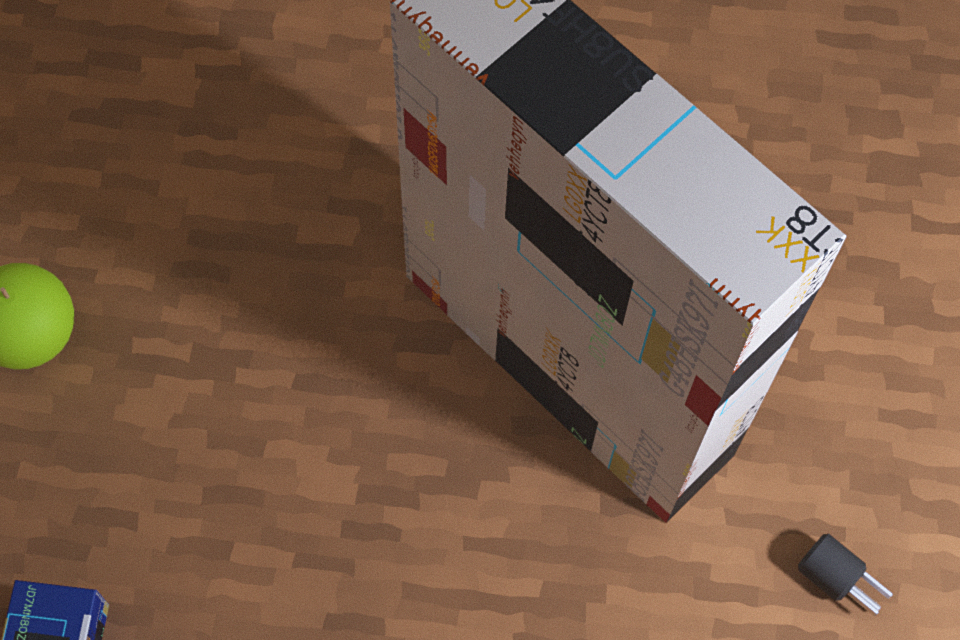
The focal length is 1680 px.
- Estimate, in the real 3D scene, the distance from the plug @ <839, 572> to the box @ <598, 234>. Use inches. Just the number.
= 11.2
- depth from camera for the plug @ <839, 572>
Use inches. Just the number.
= 35.6
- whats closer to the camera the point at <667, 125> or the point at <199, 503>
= point at <667, 125>
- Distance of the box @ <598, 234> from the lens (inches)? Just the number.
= 28.6
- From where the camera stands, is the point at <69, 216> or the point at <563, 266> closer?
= point at <563, 266>
